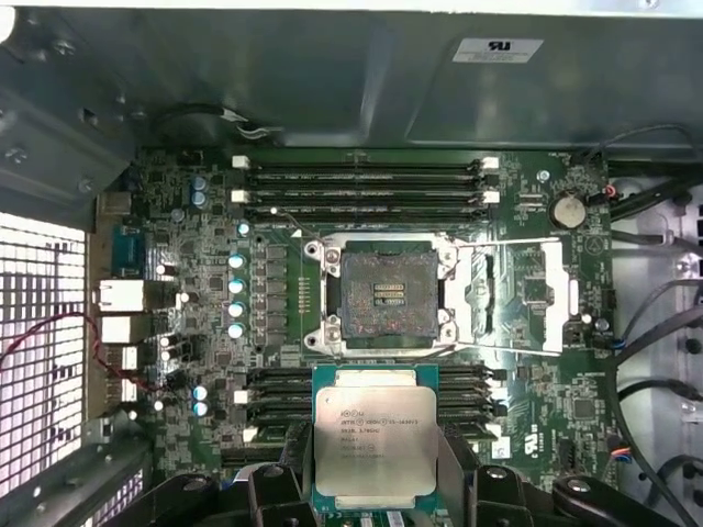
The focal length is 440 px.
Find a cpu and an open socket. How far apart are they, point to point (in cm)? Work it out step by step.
Cpu: pixel (376, 445), depth: about 15.1 cm
Open socket: pixel (387, 294), depth: about 26.5 cm
Gap in the image plane: about 4.8 cm
Depth gap = 26.5 - 15.1 = 11.4 cm
Distance = sqrt(gap in the image plane^2 + depth gap^2) = sqrt(4.8^2 + 11.4^2) = 12.4 cm
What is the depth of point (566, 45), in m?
0.161
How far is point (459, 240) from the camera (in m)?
0.271
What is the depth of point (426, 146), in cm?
27.1
